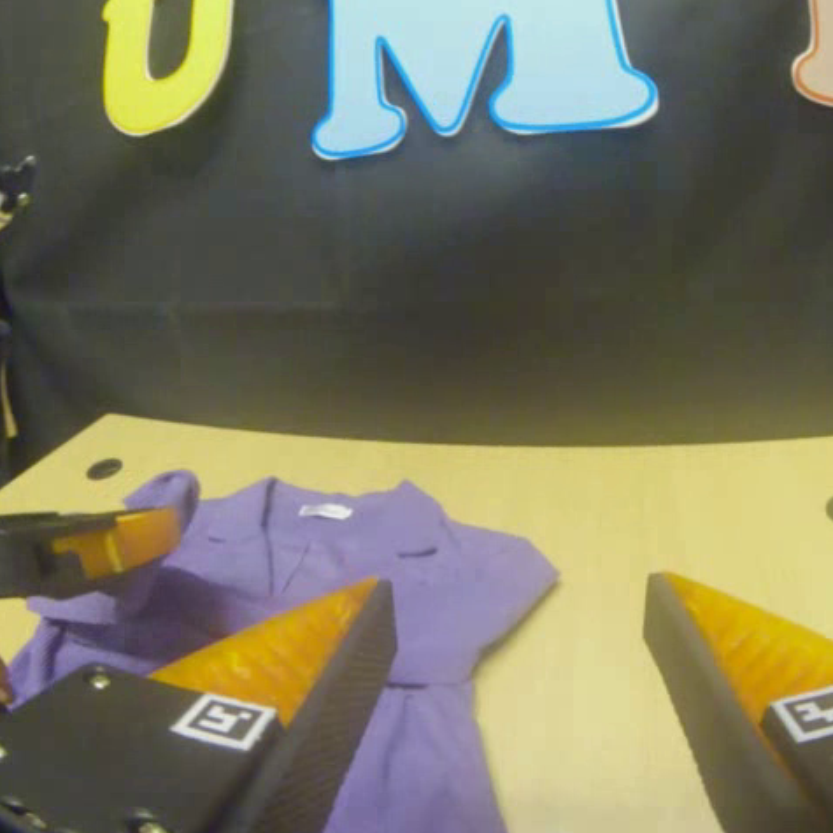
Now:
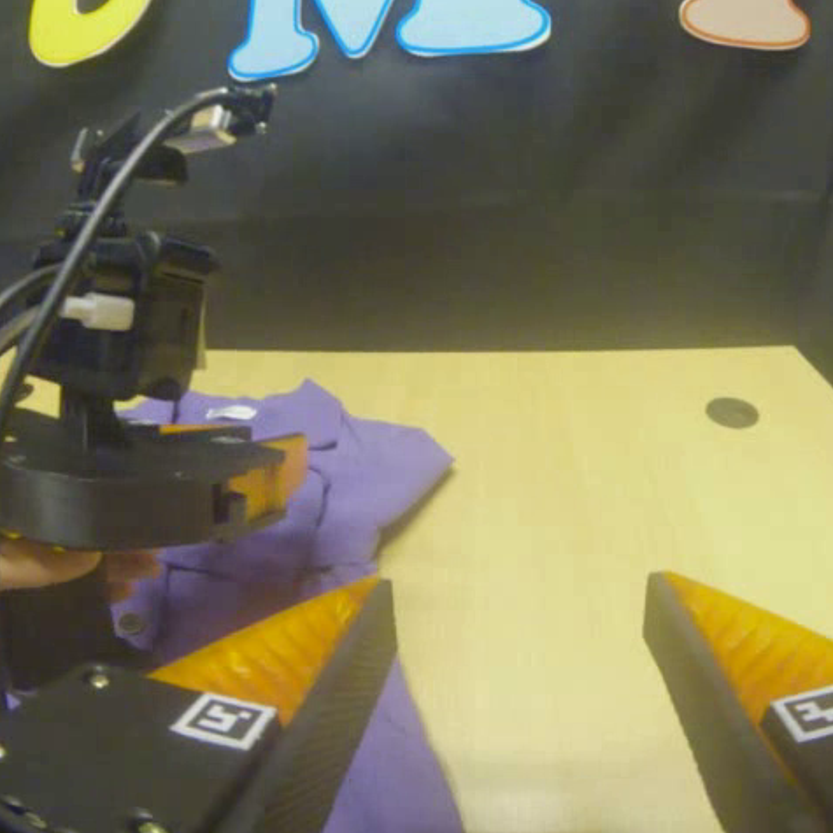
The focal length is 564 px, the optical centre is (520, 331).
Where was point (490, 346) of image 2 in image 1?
[600, 438]
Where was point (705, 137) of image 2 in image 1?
[826, 212]
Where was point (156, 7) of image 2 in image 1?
[231, 75]
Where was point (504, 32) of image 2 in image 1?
[608, 105]
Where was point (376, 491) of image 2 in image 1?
[476, 607]
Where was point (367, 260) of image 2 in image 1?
[470, 349]
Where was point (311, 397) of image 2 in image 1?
[409, 497]
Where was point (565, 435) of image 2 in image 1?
[679, 547]
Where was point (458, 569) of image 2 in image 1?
[558, 697]
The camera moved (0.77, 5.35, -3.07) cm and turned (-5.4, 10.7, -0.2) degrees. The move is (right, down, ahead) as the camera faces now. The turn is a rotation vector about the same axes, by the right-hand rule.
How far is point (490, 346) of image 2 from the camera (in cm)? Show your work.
In image 1: (600, 438)
Lens distortion: too large to triangulate
Depth ≈ 62.8 cm
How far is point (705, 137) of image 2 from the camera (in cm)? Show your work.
In image 1: (826, 212)
Lens distortion: too large to triangulate
Depth ≈ 52.1 cm
